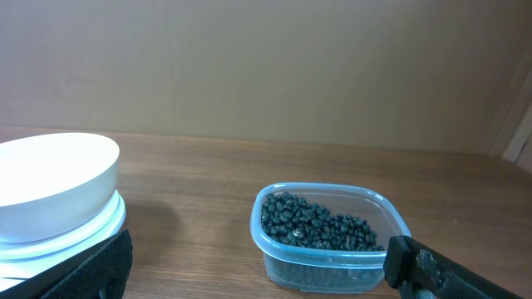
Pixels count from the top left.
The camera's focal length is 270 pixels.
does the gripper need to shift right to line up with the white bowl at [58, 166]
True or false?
False
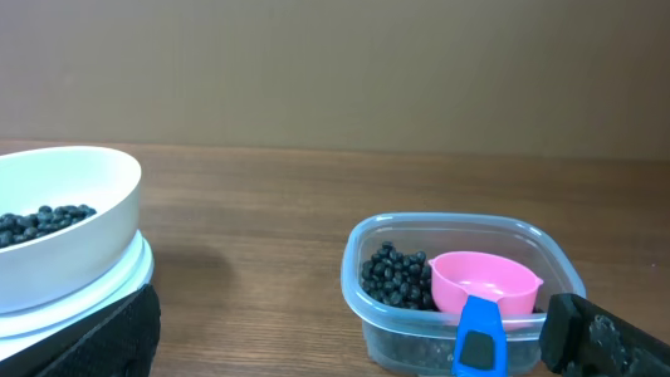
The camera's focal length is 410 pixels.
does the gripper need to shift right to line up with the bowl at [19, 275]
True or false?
False
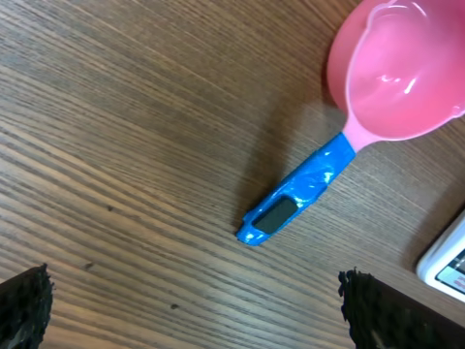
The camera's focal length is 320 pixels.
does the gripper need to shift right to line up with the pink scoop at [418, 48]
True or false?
True
